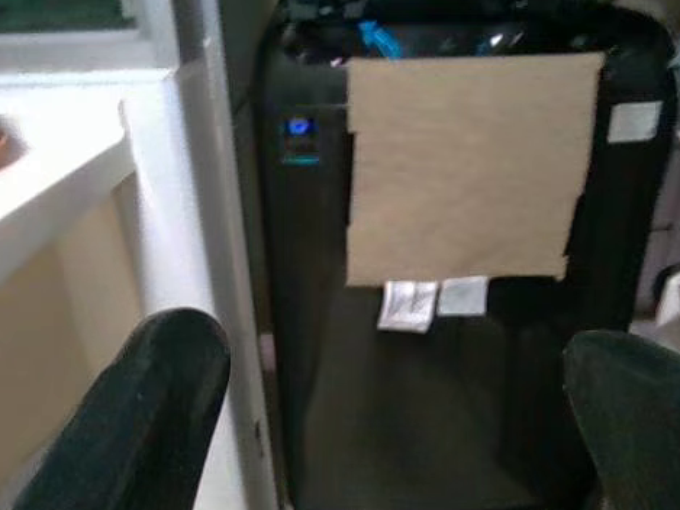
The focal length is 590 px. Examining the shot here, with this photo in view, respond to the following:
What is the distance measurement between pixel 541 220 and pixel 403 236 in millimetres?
190

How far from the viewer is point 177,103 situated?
589 millimetres

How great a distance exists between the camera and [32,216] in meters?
0.397

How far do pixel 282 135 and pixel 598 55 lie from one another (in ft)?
1.325

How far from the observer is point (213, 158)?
25.83 inches

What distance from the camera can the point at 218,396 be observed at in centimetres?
8.7

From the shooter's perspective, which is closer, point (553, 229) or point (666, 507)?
point (666, 507)

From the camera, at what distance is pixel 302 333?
34.11 inches

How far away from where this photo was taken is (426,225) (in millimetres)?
799

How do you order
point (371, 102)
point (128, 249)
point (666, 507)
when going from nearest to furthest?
1. point (666, 507)
2. point (128, 249)
3. point (371, 102)

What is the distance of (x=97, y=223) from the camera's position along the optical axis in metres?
0.527

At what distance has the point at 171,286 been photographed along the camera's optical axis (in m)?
0.656

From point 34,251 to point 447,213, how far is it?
52.8 cm

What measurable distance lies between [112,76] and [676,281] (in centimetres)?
57.2

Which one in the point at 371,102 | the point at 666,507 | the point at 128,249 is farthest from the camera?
the point at 371,102

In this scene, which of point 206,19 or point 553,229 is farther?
point 553,229

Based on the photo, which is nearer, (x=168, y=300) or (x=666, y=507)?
(x=666, y=507)

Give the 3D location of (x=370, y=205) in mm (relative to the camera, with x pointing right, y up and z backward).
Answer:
(40, 65, -785)

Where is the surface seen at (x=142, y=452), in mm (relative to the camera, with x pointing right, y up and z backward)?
(-21, -22, -63)

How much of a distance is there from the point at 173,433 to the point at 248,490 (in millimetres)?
809

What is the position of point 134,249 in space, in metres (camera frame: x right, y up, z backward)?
(-0.206, 0.005, -0.593)

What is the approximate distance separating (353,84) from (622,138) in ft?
1.211

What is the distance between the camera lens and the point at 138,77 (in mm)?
585
